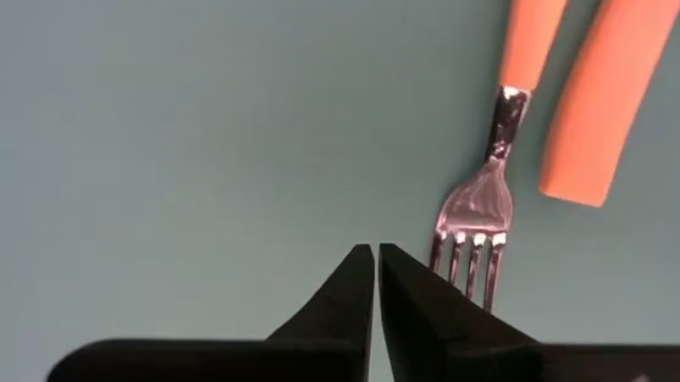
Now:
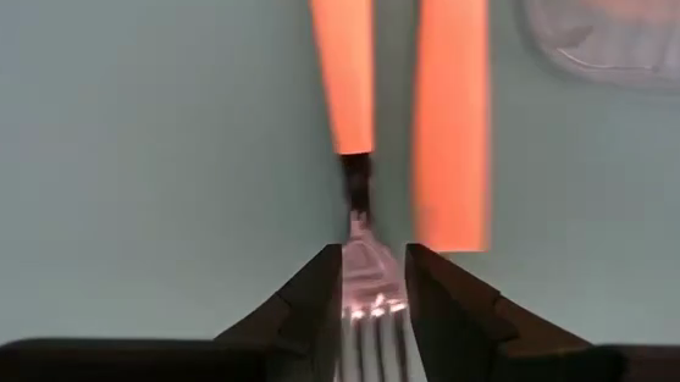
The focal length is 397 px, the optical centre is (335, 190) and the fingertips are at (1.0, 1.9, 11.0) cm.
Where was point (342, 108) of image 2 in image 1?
[519, 48]
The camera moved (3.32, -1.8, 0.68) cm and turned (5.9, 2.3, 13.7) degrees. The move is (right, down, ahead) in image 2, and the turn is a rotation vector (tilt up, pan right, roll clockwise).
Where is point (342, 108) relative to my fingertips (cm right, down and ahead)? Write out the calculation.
Match in image 1: (519, 48)
Lens distortion: small
Without the rotation = (519, 48) rotated by (-5.9, -2.3, -13.7) degrees = (462, 59)
Shift in x = 462 − 342 = 120 px
Pixels from centre = 462 − 335 = 127 px
Depth = (focal length × move right − pixels from centre × move ahead) ÷ shift = (397 × 3.32 − 127 × 0.68) ÷ 120 = (1318.04 − 86.36) ÷ 120 = 1231.68 ÷ 120 = 10.3 cm
Right of the camera = (x − centre x) × depth ÷ focal length = (342 − 335) × 10.3 ÷ 397 = 0.2 cm
Down from the camera = (y − centre y) × depth ÷ focal length = (108 − 190) × 10.3 ÷ 397 = -2.1 cm
Offset = (right, down, depth) − fingertips = (0.2, -2.1, 10.3) − (1.0, 1.9, 11.0) = (-0.8, -4.0, -0.7) cm
Would closing now pinch that exact spot? no
